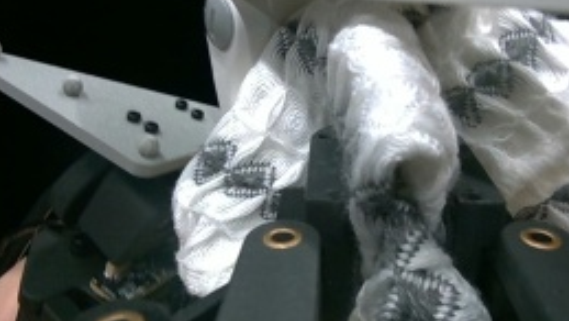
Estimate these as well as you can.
[INFO] distance from camera to the surface at (5, 317) (inches): 6
[INFO] the surface at (128, 141) vs the surface at (273, 176) depth delta (inches): 2
[INFO] camera-to-surface at (23, 159) distance (inches): 43
[INFO] the surface at (139, 273) vs the surface at (157, 89) nearer: surface at (139, 273)
[INFO] the surface at (396, 161) distance from viewpoint (inches): 3
